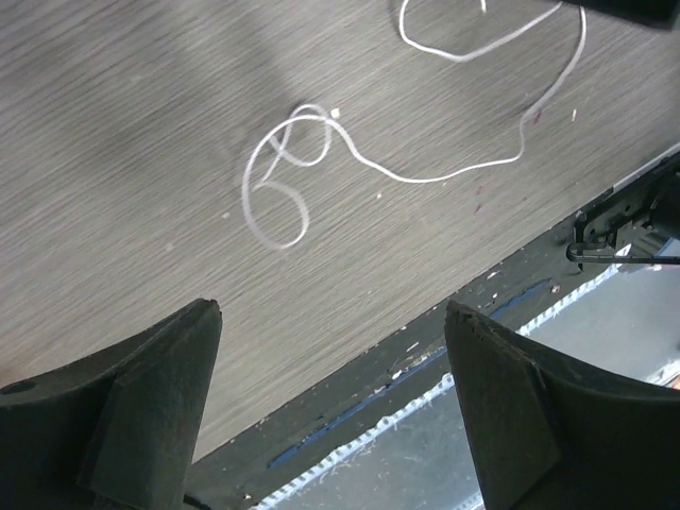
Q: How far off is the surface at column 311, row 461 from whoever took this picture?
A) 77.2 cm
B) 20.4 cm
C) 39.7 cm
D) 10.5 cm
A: C
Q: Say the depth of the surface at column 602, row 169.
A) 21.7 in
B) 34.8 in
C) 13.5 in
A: C
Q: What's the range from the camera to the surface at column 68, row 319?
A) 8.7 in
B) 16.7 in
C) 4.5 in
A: A
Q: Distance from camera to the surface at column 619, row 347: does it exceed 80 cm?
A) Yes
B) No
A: B
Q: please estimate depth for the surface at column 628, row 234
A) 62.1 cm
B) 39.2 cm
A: B
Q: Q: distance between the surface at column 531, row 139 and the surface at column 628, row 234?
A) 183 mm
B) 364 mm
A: A
